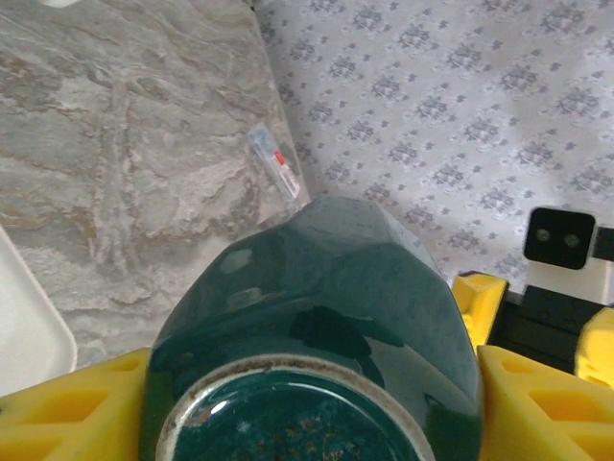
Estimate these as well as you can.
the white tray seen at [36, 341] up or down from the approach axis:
down
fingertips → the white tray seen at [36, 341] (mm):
280
